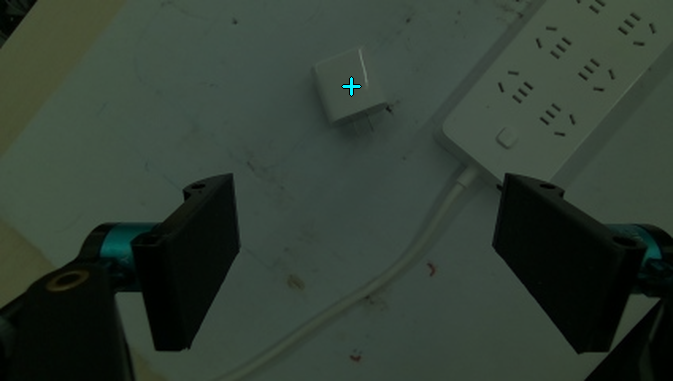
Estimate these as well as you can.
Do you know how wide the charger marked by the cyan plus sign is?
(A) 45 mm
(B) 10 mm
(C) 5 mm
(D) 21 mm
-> A
